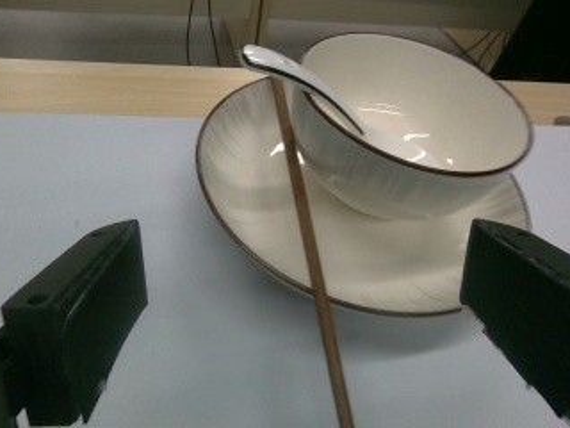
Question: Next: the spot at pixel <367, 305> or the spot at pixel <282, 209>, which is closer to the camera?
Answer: the spot at pixel <367, 305>

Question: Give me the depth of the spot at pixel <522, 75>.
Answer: around 110.5 cm

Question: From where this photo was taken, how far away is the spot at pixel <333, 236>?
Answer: around 20.5 cm

